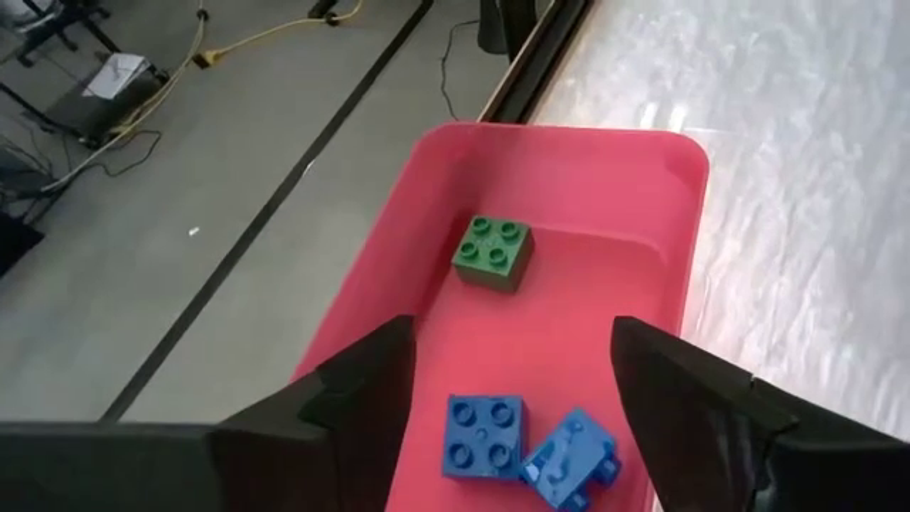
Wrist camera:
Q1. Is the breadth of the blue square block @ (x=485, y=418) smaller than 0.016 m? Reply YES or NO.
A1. NO.

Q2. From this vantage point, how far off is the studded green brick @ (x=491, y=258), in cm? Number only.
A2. 23.3

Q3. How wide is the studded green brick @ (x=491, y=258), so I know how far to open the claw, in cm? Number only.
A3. 3.7

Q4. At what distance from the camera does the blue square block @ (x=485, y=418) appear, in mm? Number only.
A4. 191

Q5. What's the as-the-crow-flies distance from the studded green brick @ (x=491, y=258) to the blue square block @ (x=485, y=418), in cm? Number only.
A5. 7.9

